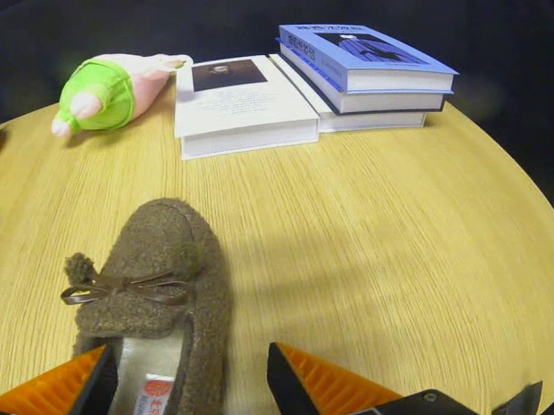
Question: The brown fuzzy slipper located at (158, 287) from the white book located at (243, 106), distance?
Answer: 28.7 cm.

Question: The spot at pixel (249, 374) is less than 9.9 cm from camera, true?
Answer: No.

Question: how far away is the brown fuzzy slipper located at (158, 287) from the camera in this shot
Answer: 15.7 cm.

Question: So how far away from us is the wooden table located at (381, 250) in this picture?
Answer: 25.9 cm.

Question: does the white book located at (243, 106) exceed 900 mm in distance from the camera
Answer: No.

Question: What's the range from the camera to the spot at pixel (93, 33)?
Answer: 49.5 cm.

